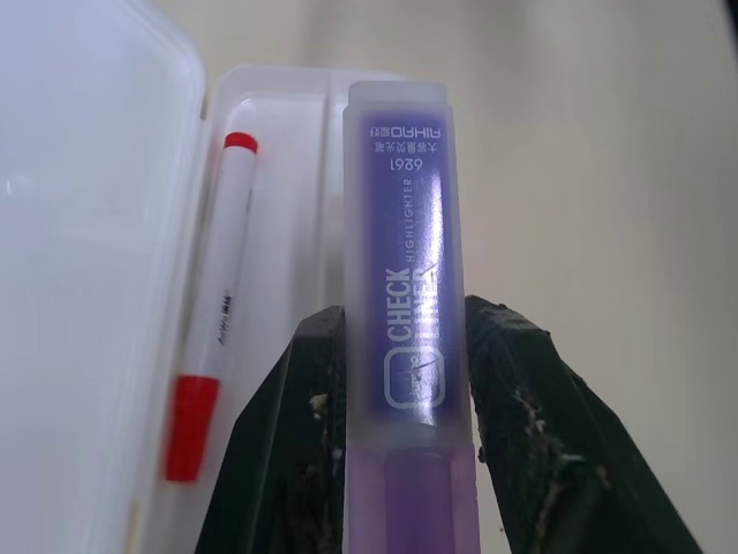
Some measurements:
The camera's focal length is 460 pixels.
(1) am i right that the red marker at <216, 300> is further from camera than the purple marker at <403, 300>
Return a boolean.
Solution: true
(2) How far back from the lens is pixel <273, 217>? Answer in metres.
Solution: Approximately 0.183 metres.
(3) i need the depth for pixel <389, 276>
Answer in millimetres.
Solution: 92 millimetres from the camera.
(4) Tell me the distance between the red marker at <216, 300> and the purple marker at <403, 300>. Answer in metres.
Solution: Estimated: 0.095 metres.
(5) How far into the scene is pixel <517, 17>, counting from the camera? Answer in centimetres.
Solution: The camera is 24.3 centimetres from pixel <517, 17>.
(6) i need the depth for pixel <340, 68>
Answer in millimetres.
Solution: Approximately 220 millimetres.
